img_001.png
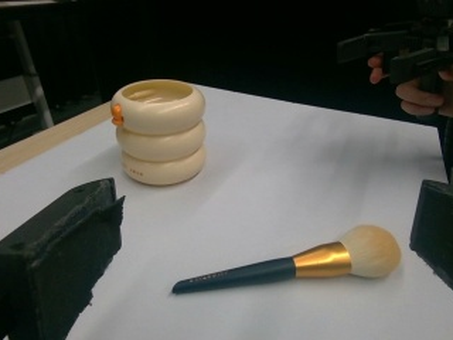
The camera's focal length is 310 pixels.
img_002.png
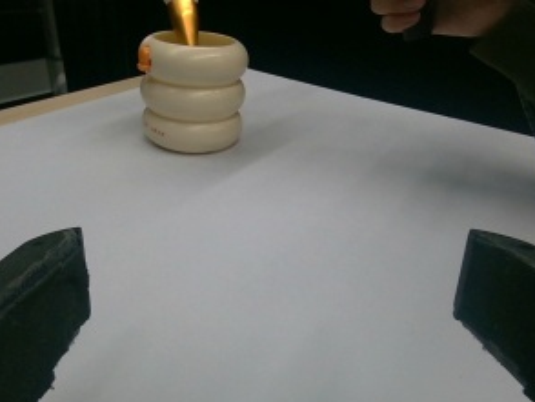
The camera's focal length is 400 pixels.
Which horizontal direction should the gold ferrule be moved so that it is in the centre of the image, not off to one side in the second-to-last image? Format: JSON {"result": "left"}
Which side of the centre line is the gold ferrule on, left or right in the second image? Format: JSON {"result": "left"}
